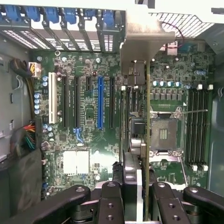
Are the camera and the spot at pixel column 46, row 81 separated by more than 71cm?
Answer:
No
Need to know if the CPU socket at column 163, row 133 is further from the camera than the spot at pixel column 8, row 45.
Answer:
Yes
